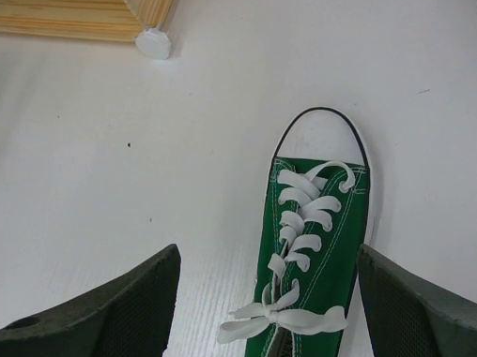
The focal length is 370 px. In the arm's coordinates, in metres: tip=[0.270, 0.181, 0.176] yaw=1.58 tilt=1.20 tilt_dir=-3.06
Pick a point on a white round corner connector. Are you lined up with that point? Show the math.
White round corner connector: pixel (153, 42)
Going straight down, the gripper lands at: (297, 281)
Offset right in the picture ~ -0.149 m
Offset up in the picture ~ 0.255 m
Picture right, in the arm's axes = (cos(yaw), sin(yaw)) = (cos(1.58), sin(1.58)) = (-0.009, 1.000)
Picture up, in the arm's axes = (-sin(yaw), cos(yaw)) = (-1.000, -0.009)
Move = offset right * picture right + offset up * picture up = -0.149 * (-0.009, 1.000) + 0.255 * (-1.000, -0.009) = (-0.254, -0.151) m
Target = tip + move = (0.270, 0.181) + (-0.254, -0.151) = (0.016, 0.030) m
Length of the move = sqrt((-0.254)**2 + (-0.151)**2) = 0.295 m
Lined up (within 0.02 m)? 0.295 >= 0.02, so no
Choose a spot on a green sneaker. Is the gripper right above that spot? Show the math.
Green sneaker: pixel (317, 217)
Going straight down, the gripper lands at: (297, 281)
Offset right in the picture ~ 0.015 m
Offset up in the picture ~ 0.045 m
Picture right, in the arm's axes = (cos(yaw), sin(yaw)) = (cos(1.58), sin(1.58)) = (-0.009, 1.000)
Picture up, in the arm's axes = (-sin(yaw), cos(yaw)) = (-1.000, -0.009)
Move = offset right * picture right + offset up * picture up = 0.015 * (-0.009, 1.000) + 0.045 * (-1.000, -0.009) = (-0.045, 0.015) m
Target = tip + move = (0.270, 0.181) + (-0.045, 0.015) = (0.225, 0.196) m
Length of the move = sqrt((-0.045)**2 + 0.015**2) = 0.047 m
Lined up (within 0.02 m)? 0.047 >= 0.02, so no
